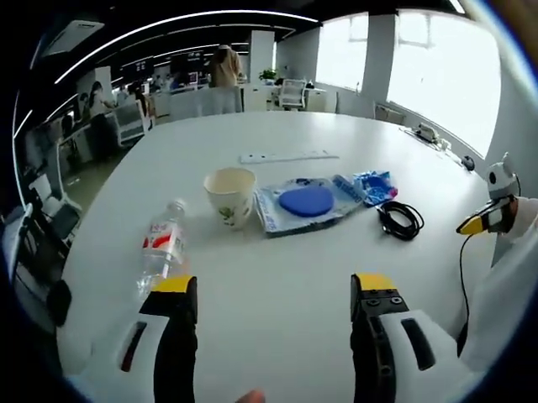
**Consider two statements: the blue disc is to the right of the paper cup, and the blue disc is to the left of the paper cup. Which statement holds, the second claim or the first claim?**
the first claim

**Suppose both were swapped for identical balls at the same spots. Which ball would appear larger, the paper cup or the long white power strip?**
the paper cup

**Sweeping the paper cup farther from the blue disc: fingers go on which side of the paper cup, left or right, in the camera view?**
right

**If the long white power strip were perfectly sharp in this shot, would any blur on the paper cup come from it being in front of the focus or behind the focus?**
in front of the focus

